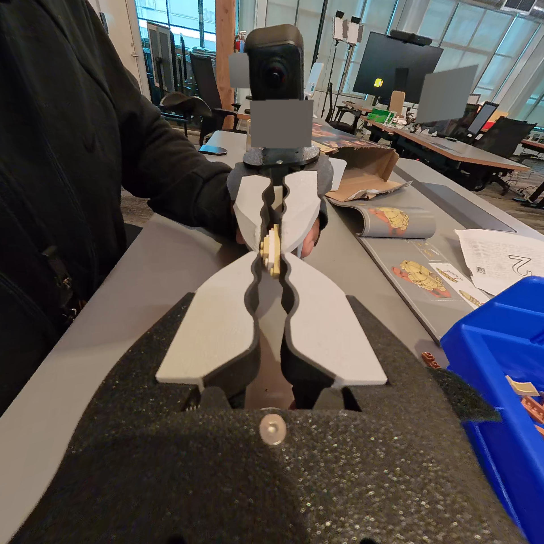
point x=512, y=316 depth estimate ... 17 cm
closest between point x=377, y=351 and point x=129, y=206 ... Point x=377, y=351
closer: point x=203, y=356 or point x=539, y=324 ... Point x=203, y=356
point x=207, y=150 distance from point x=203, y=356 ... 63 cm
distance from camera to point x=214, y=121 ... 198 cm
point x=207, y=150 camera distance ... 58 cm
